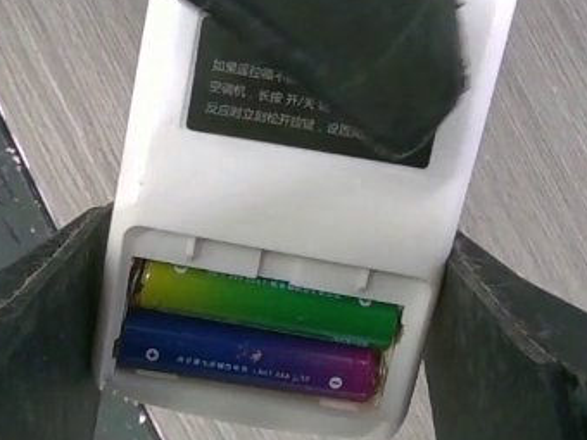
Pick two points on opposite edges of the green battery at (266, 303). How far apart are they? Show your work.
Real size ≈ 4.2 cm
Edges: (135, 281), (398, 327)
Size in pixels = √((398 − 135)² + (327 − 281)²) = 267 px
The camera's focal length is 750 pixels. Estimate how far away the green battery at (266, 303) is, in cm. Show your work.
Distance = focal length × real size / size in pixels = 750 × 4.2 / 267 = 11.8 cm
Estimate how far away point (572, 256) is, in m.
0.37
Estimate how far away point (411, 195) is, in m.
0.11
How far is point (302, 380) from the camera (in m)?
0.12
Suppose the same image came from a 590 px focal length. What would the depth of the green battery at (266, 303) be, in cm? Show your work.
Distance = focal length × real size / size in pixels = 590 × 4.2 / 267 = 9.3 cm
